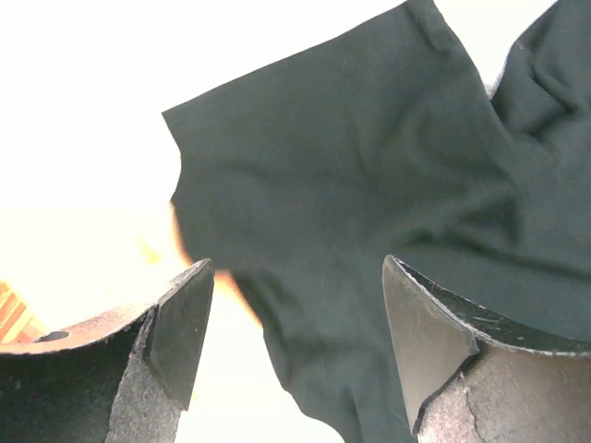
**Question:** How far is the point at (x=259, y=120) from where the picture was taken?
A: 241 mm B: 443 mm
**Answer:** A

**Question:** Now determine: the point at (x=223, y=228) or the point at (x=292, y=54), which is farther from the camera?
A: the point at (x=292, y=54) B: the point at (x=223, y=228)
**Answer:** B

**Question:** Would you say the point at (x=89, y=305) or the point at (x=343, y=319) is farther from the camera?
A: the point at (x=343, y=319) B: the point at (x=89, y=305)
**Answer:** A

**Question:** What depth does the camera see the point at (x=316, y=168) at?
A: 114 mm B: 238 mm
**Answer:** B

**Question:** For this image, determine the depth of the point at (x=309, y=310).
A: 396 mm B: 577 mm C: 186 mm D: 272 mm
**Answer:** D

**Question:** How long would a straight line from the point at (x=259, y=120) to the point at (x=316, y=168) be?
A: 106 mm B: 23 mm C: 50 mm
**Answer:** C

